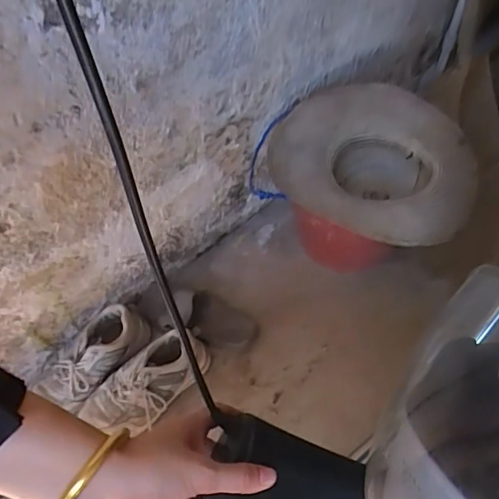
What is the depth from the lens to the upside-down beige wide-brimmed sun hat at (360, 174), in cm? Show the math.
Edge pixels: (267, 164), (476, 164)
Physical size parallel to the image plane ≈ 40.8 cm
Size in the image = 476 − 267 = 209 px
Focal length ≈ 500 px
Depth = focal length × physical size / size in the image = 500 × 40.8 / 209 = 97.6 cm
